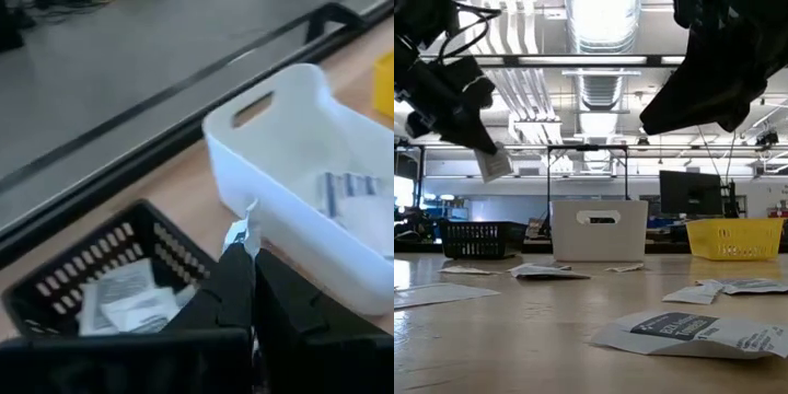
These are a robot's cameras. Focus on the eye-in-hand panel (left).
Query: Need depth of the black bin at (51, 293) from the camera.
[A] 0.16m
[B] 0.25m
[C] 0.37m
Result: [B]
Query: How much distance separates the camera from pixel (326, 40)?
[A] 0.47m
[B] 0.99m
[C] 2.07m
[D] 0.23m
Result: [A]
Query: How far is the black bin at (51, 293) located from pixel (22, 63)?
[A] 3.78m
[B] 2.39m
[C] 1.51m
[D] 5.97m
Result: [B]
